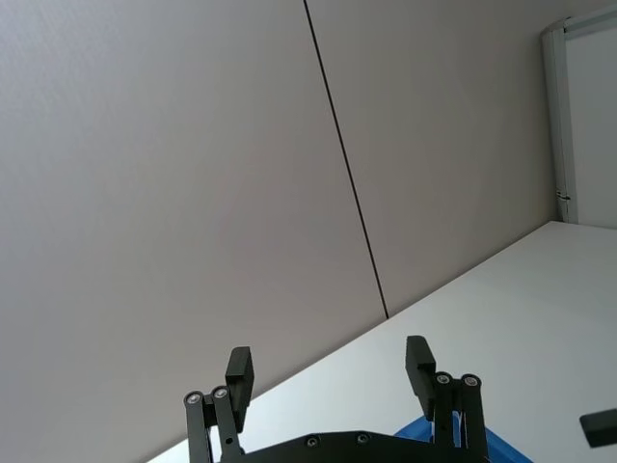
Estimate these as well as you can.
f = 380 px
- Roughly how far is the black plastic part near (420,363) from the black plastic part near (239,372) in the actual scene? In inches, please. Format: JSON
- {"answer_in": 2.8}
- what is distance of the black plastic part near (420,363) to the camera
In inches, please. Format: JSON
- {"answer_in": 5.8}
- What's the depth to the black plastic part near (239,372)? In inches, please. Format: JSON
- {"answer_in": 5.7}
